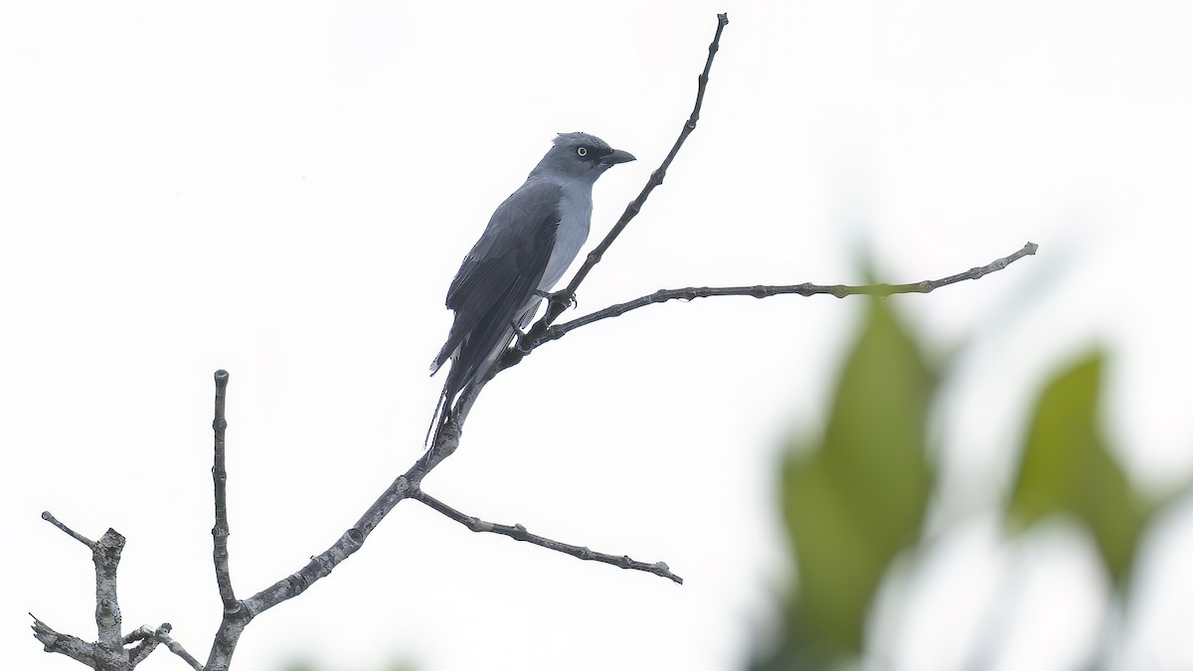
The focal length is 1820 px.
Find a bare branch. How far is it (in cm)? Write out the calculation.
Position in the image: (785, 289)
Edges: (531, 343), (1036, 250)
Apparent size = √((1036 - 531)² + (343 - 250)²) = 513 px
True size ≈ 37.1 cm
Distance = focal length · true size / apparent size = 1820 · 37.1 / 513 = 131.6 cm
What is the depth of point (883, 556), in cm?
72.3
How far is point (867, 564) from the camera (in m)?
0.72
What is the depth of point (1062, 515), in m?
0.72
